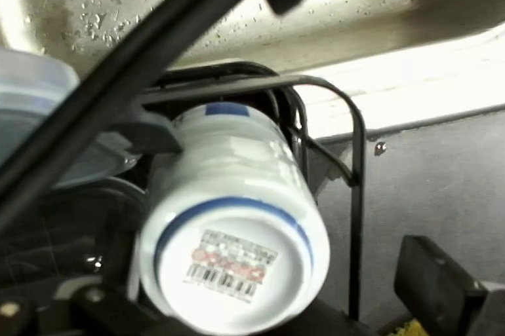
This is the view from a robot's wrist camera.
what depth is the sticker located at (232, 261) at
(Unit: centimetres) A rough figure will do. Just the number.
17
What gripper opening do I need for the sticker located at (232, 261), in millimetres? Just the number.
28
